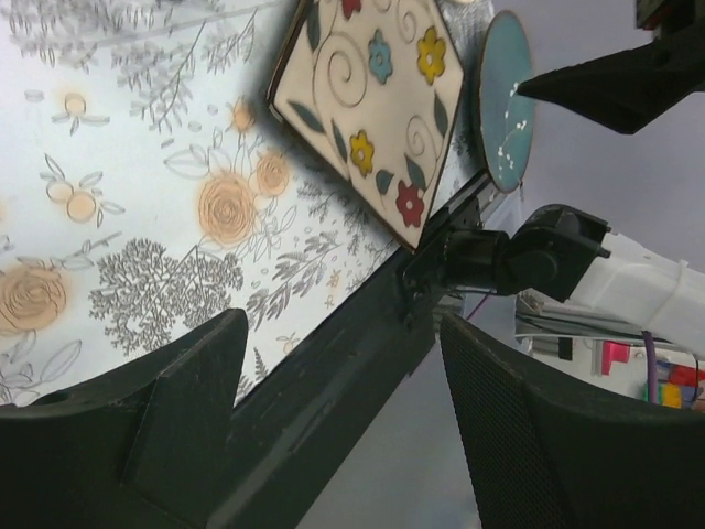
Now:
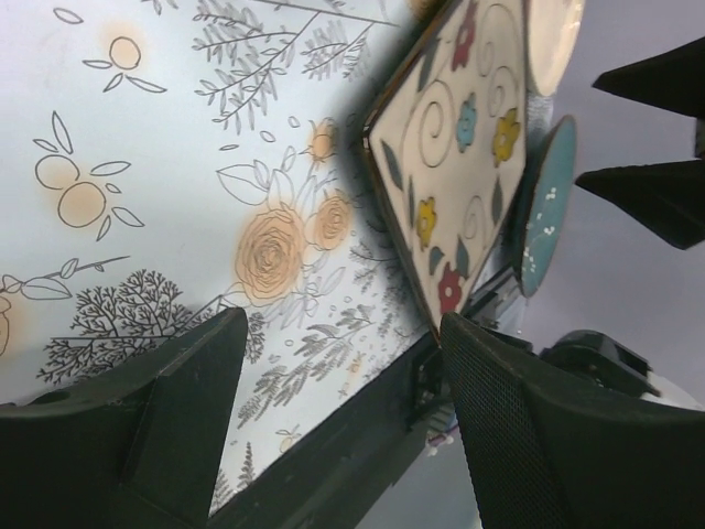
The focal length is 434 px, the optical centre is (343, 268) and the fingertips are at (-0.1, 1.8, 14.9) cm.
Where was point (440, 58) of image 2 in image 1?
[325, 16]
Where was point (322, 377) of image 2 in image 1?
[304, 293]
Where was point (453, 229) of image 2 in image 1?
[396, 151]
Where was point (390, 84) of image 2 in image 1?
[280, 54]
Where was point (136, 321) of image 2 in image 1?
[140, 273]
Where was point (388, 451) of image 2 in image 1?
[395, 347]
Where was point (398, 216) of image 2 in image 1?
[326, 156]
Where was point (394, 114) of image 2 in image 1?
[294, 76]
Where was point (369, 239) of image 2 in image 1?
[313, 178]
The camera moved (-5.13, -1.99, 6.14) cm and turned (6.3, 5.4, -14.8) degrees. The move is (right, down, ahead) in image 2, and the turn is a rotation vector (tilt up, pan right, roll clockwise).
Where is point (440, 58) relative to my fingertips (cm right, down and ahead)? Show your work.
In image 1: (325, 16)
Lens distortion: small
With the camera's turn undone = (325, 16) rotated by (-6.3, -5.4, 14.8) degrees = (342, 74)
Shift in x = 342 - 440 = -98 px
Pixels from centre = 342 - 343 = -1 px
Depth = (focal length × move right - pixels from centre × move ahead) / shift = (434 × (-5.13) - (-1) × 6.14) / (-98) = (-2226.42 - (-6.14)) / (-98) = -2220.28 / (-98) = 22.7 cm
Right of the camera = (x - centre x) × depth / focal length = (440 - 343) × 22.7 / 434 = 5.1 cm
Down from the camera = (y - centre y) × depth / focal length = (58 - 268) × 22.7 / 434 = -11.0 cm
From the fingertips = (right, down, depth) - fingertips = (5.1, -11.0, 22.7) - (-0.1, 1.8, 14.9) = (5.2, -12.8, 7.8) cm
Between the fingers? no
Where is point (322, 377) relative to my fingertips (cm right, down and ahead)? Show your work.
In image 1: (304, 293)
Lens distortion: small
With the camera's turn undone = (304, 293) rotated by (-6.3, -5.4, 14.8) degrees = (251, 325)
Shift in x = 251 - 322 = -71 px
Pixels from centre = 251 - 343 = -92 px
Depth = (focal length × move right - pixels from centre × move ahead) / shift = (434 × (-5.13) - (-92) × 6.14) / (-71) = (-2226.42 - (-564.88)) / (-71) = -1661.54 / (-71) = 23.4 cm
Right of the camera = (x - centre x) × depth / focal length = (322 - 343) × 23.4 / 434 = -1.1 cm
Down from the camera = (y - centre y) × depth / focal length = (377 - 268) × 23.4 / 434 = 5.9 cm
From the fingertips = (right, down, depth) - fingertips = (-1.1, 5.9, 23.4) - (-0.1, 1.8, 14.9) = (-1.0, 4.1, 8.5) cm
Between the fingers? no
